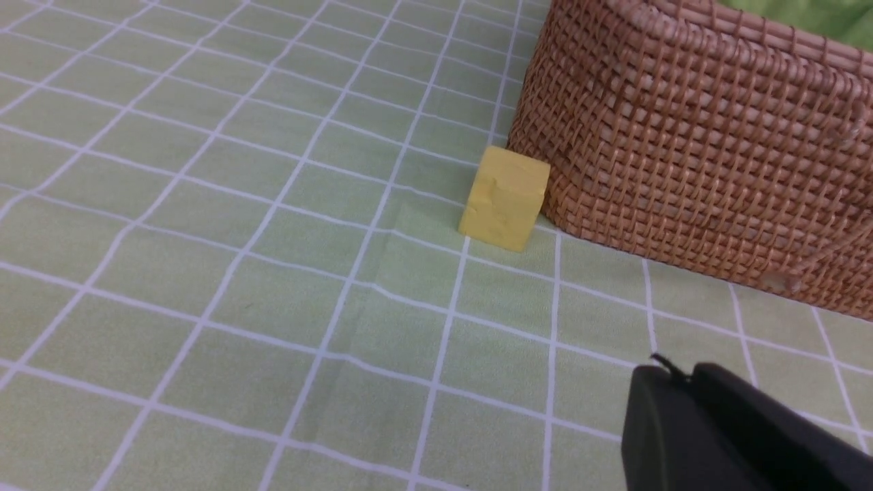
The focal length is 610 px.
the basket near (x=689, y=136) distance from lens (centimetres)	28
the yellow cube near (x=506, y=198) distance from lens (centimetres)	29
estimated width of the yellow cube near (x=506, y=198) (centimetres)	3
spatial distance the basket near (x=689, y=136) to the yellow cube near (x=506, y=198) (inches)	3
